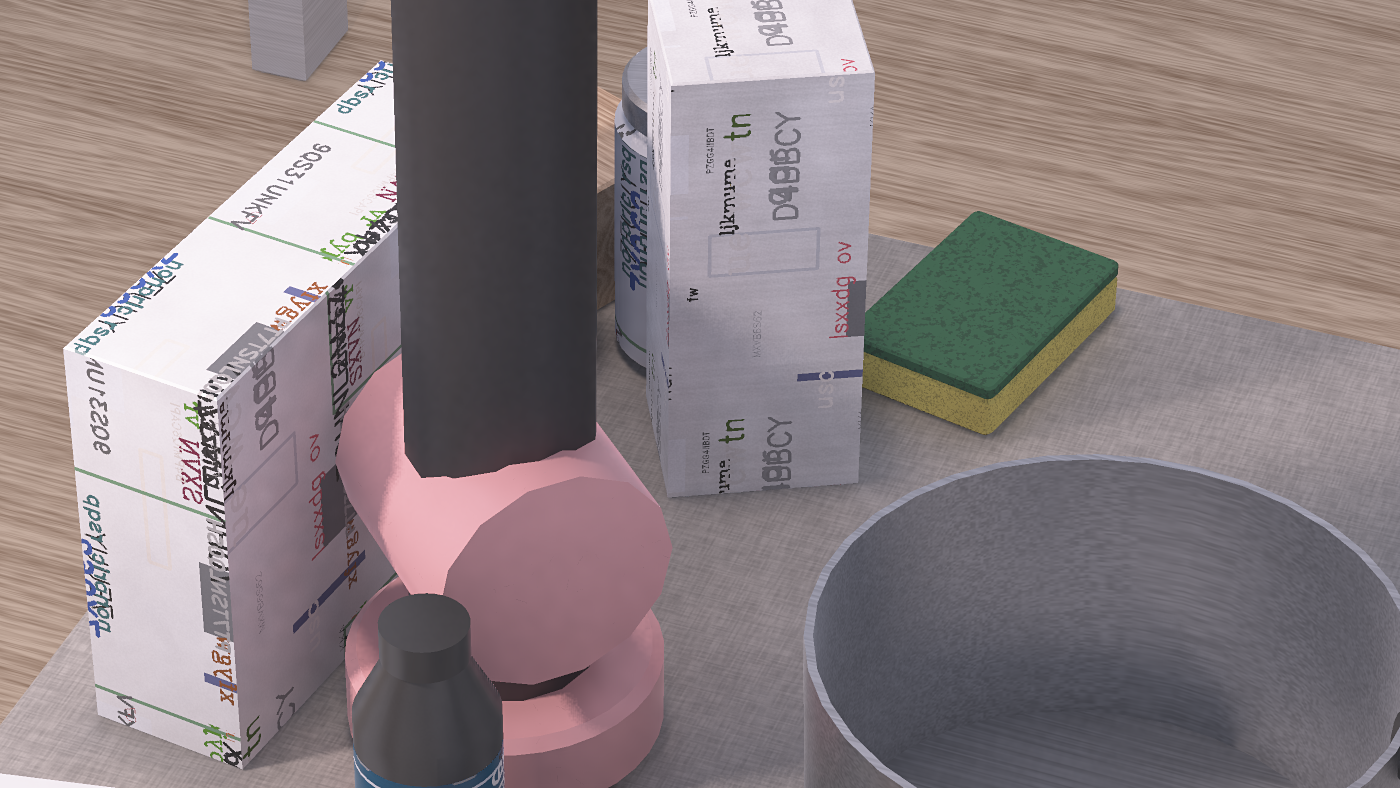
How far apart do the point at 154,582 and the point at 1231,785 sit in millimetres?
380

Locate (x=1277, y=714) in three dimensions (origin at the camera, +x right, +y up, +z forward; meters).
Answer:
(0.201, -0.111, 1.523)

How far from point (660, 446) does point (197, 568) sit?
9.64 inches

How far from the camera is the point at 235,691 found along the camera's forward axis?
1.514m

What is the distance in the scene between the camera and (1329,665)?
1.490m

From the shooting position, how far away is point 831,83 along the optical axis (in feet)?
5.113

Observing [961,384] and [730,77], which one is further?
[961,384]

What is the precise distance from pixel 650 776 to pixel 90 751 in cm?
19.8

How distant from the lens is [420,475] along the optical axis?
1470 millimetres

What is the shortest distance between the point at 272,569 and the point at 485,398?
0.123 metres

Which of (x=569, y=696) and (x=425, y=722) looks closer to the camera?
(x=425, y=722)

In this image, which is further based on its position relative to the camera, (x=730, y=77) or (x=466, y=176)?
(x=730, y=77)

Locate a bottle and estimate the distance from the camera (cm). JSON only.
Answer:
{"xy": [427, 703], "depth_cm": 141.3}

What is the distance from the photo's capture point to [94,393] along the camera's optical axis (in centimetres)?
146.5

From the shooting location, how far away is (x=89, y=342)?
1462mm

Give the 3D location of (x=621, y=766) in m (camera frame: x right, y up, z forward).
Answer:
(-0.027, -0.130, 1.525)

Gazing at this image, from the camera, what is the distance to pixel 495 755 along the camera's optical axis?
143.5 cm

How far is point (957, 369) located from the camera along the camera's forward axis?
1689 mm
